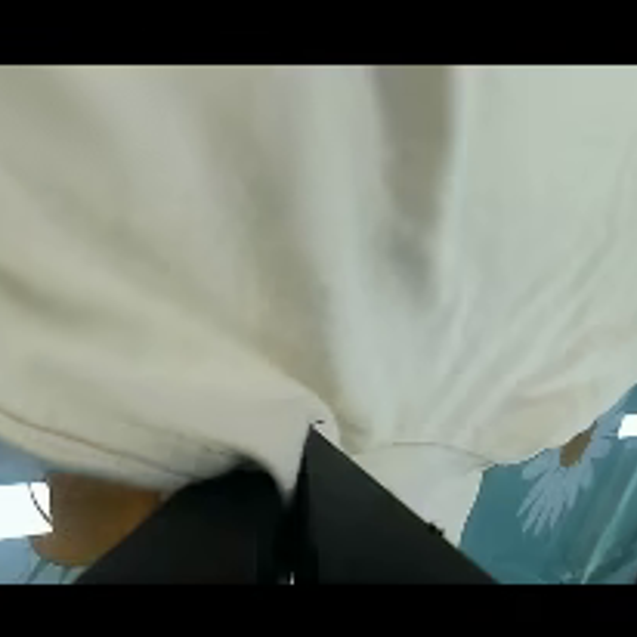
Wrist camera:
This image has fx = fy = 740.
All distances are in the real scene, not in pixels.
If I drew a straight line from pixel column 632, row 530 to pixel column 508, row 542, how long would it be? Approximately 22.2cm.
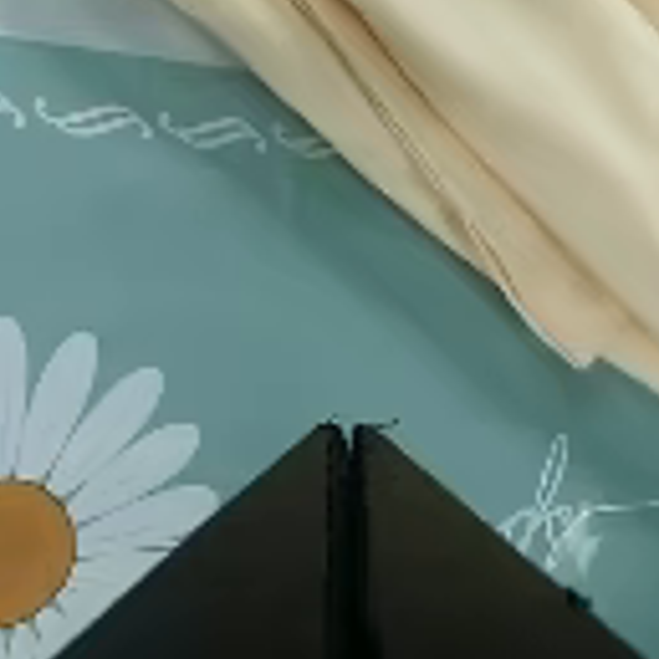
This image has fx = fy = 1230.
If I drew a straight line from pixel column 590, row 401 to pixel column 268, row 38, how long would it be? Approximately 16.8cm.
